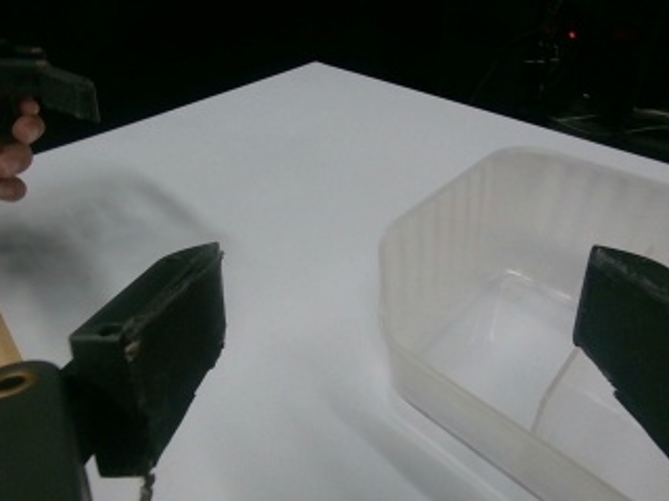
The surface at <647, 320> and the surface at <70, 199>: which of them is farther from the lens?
surface at <70, 199>
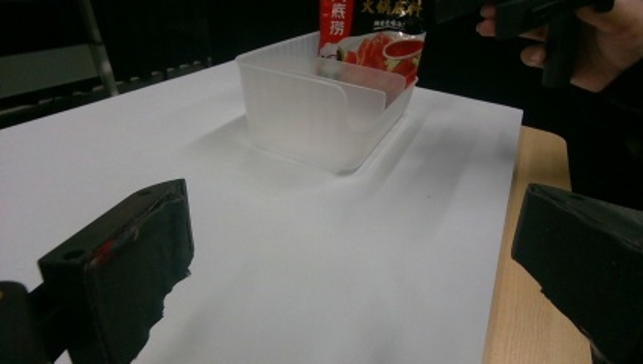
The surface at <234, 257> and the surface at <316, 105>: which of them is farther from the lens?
surface at <316, 105>
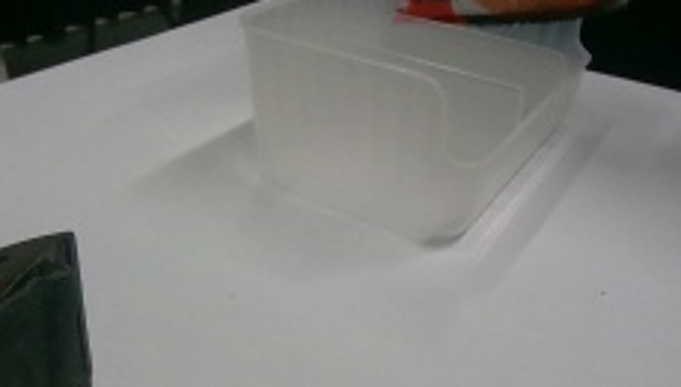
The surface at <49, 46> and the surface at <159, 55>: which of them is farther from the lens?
surface at <49, 46>
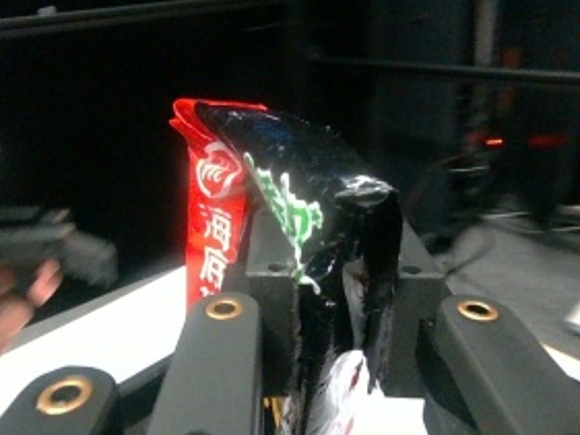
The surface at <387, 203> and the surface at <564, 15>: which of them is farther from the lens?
surface at <564, 15>
